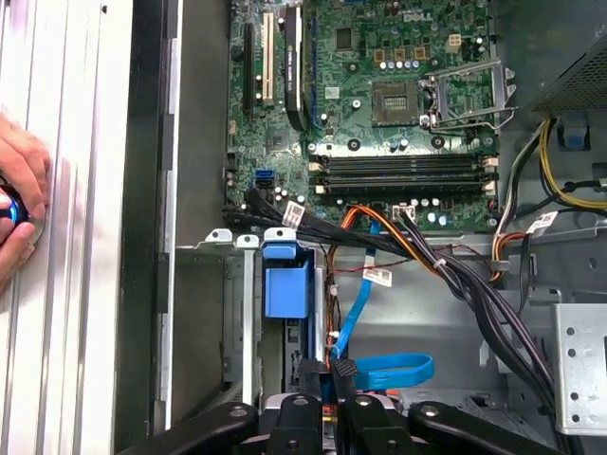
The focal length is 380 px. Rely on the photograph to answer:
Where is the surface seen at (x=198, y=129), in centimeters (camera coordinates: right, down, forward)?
(-7.8, -7.8, 28.4)

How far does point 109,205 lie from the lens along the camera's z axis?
1.306ft

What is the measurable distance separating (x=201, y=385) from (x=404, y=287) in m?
0.198

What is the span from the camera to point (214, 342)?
33.0cm

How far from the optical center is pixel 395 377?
20.3 cm

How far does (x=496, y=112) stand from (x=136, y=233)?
0.302 metres

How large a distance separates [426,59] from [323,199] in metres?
0.164

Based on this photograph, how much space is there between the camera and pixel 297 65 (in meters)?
0.292

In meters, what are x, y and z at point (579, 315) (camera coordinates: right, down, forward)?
(0.135, 0.040, 0.181)

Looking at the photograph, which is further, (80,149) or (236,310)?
(80,149)

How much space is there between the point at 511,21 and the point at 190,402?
402mm

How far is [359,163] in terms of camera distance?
34.3 centimetres

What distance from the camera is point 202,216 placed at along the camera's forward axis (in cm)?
27.9

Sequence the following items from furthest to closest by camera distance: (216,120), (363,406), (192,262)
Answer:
(216,120)
(192,262)
(363,406)

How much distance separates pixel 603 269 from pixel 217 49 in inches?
13.05

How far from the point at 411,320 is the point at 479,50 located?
25.4 centimetres

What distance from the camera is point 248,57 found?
1.196ft

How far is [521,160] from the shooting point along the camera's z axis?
325mm

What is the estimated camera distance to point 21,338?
39.7 cm

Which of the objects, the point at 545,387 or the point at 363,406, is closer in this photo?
the point at 363,406

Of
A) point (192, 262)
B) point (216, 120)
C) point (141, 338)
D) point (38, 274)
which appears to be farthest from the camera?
point (38, 274)

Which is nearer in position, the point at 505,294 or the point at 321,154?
the point at 505,294

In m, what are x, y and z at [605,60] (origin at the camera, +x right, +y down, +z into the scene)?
(0.188, -0.107, 0.230)
